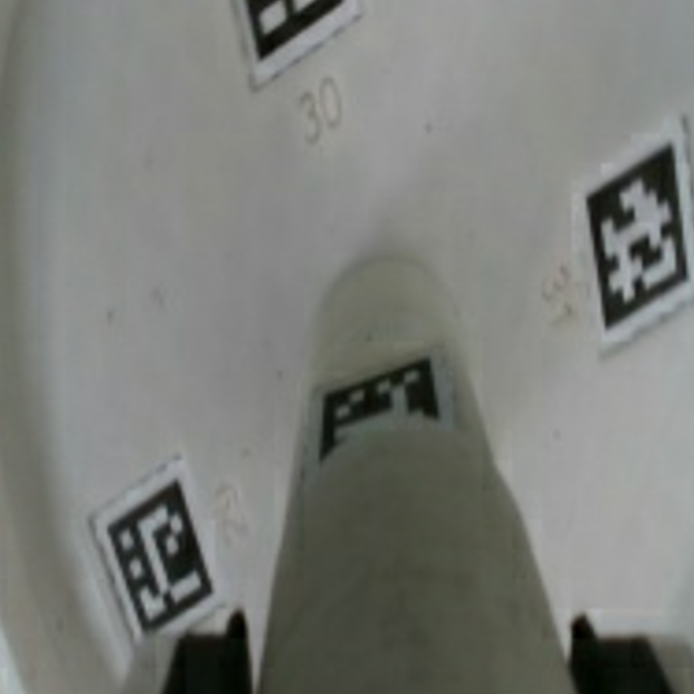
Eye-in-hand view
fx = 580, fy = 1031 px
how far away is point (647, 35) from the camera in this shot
roughly 12.8 cm
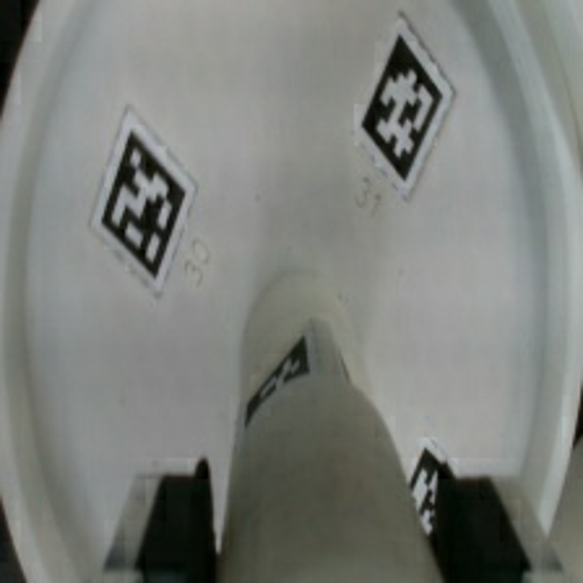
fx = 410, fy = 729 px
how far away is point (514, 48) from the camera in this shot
roughly 13.5 cm
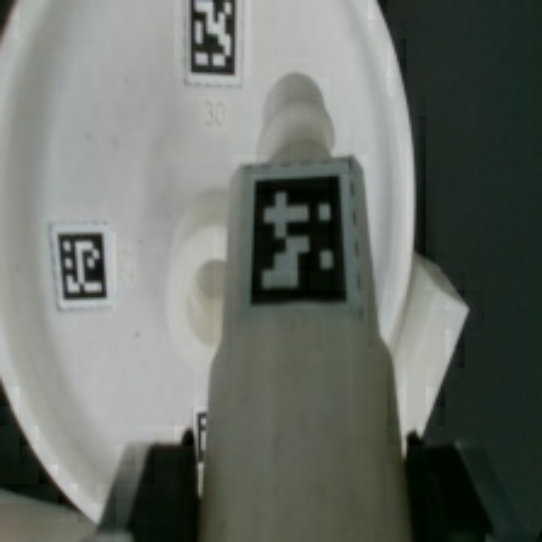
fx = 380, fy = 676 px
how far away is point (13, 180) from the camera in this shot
roughly 17.1 cm
